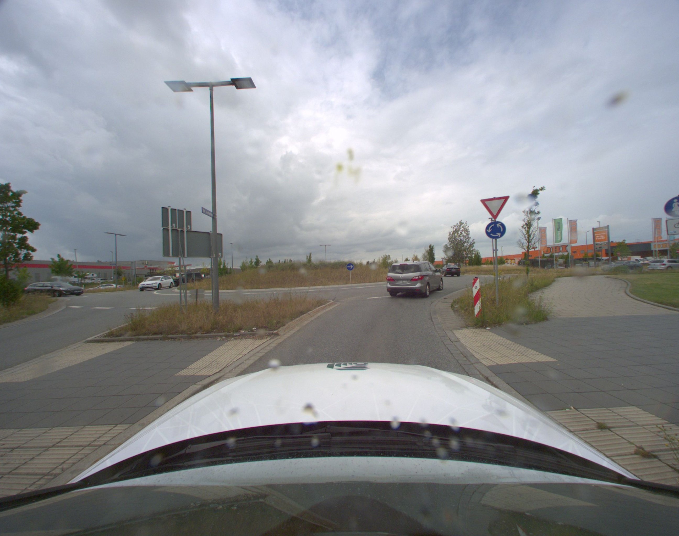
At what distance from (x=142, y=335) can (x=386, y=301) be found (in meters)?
7.68

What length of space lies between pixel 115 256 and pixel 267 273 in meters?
21.6

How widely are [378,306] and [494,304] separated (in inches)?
142

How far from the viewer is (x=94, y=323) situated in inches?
321

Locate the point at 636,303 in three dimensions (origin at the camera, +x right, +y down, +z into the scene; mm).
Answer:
(8321, 1040, 7240)

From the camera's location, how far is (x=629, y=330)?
4.92 m

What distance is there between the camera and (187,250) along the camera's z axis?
8369 mm

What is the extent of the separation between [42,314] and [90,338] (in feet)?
29.0

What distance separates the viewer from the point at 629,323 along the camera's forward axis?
5383 millimetres

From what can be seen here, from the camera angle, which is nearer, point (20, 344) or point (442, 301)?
point (20, 344)

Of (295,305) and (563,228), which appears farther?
(563,228)

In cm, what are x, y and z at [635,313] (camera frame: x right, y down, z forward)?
(704, 113, 616)

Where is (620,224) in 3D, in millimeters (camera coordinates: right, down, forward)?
(8523, -1292, 7846)

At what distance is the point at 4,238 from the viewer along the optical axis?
12464mm

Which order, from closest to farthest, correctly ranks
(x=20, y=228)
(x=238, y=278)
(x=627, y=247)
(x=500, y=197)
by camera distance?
(x=500, y=197) → (x=20, y=228) → (x=238, y=278) → (x=627, y=247)

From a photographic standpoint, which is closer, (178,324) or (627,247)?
(178,324)

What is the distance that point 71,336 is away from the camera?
653cm

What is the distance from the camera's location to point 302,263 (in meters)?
26.0

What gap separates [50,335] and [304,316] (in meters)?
6.81

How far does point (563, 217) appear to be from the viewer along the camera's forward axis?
1802 inches

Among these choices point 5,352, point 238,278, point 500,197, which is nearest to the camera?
point 5,352

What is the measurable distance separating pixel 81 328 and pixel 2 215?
10534 mm

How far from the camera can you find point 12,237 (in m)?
12.6
